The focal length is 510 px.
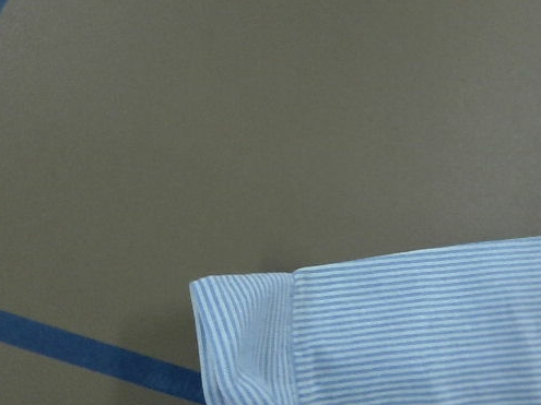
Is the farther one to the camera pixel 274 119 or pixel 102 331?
pixel 274 119

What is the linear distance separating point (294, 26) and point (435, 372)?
0.15 m

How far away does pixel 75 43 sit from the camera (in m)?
0.21

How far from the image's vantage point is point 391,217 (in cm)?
20.8

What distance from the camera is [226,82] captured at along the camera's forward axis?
215mm

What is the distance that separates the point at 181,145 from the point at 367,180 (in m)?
0.08

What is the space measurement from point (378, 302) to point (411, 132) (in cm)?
7.6

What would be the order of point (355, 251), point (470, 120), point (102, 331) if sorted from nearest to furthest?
point (102, 331) < point (355, 251) < point (470, 120)

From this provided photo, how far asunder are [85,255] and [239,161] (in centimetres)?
7.0

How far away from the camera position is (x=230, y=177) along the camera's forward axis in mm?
202

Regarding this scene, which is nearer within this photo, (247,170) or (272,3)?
(247,170)

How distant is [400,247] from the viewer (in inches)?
8.06

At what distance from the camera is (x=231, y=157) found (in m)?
0.20

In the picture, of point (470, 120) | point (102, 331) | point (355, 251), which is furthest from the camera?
point (470, 120)

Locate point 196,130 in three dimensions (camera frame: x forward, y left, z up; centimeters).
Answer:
(20.6, 3.0, 2.9)

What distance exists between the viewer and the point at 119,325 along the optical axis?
18.0cm

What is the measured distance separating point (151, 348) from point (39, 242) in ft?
0.19

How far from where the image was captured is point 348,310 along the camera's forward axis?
18.9 centimetres

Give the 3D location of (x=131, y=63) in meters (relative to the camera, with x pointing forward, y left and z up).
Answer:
(0.211, 0.058, 0.058)

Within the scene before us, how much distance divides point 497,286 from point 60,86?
0.625 ft

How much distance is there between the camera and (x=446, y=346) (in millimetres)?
190

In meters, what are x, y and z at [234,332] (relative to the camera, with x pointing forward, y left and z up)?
(0.168, 0.012, -0.043)
